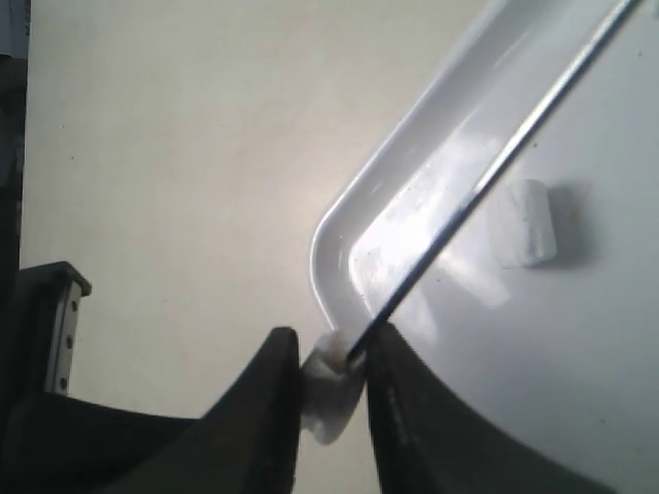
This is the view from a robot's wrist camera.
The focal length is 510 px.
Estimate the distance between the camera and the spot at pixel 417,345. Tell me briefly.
The spot at pixel 417,345 sits about 21.2 centimetres away.
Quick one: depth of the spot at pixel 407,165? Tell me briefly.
Its depth is about 21.9 centimetres.
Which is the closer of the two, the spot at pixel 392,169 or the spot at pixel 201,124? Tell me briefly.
The spot at pixel 392,169, I think.
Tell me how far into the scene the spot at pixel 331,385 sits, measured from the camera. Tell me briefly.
Around 11.3 centimetres.
